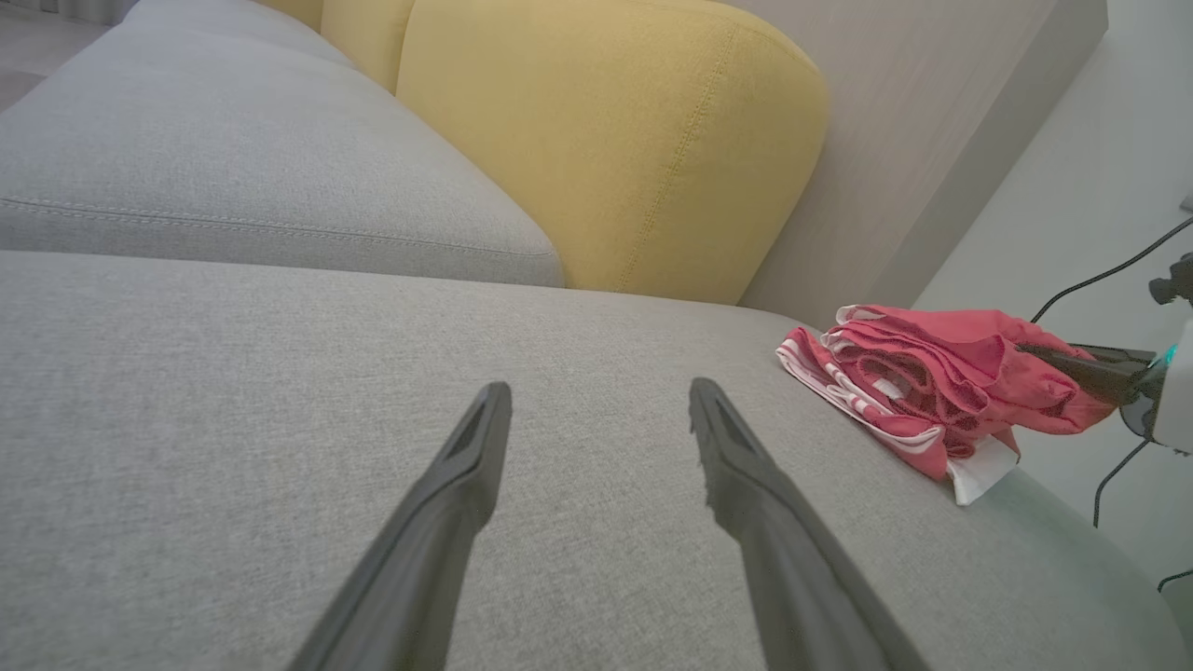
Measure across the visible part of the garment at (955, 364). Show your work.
True size ≈ 12.6 cm
Edge pixels: (892, 448), (996, 311)
Size in pixels = √((996 − 892)² + (448 − 311)²) = 172 px
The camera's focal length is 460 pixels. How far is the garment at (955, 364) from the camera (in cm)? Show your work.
Depth = focal length × true size / size in pixels = 460 × 12.6 / 172 = 33.7 cm
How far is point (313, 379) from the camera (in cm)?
18.7
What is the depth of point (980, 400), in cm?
30.3
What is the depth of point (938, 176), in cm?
59.1
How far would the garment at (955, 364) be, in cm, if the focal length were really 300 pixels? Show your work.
Depth = focal length × true size / size in pixels = 300 × 12.6 / 172 = 22.0 cm
